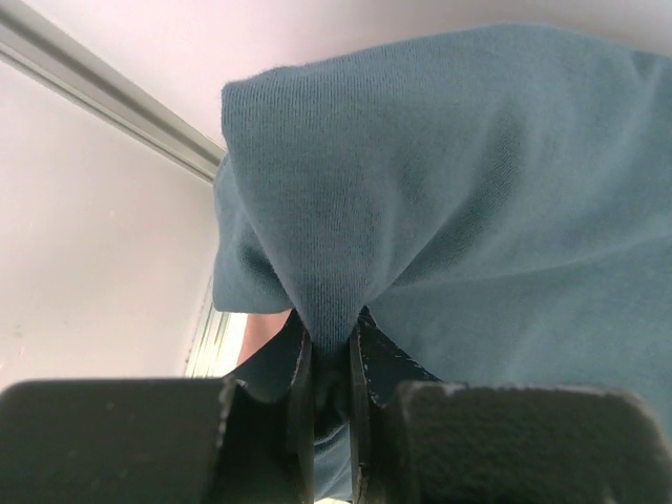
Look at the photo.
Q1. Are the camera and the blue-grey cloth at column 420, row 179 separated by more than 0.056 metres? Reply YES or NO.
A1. YES.

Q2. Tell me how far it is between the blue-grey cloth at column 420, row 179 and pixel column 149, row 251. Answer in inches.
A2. About 12.7 inches.

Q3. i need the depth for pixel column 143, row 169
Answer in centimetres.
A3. About 36.1 centimetres.

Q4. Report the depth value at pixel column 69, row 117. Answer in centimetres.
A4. About 29.8 centimetres.

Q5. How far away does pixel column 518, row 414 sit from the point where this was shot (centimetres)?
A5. About 3.1 centimetres.

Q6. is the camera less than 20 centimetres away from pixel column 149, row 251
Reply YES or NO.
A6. NO.

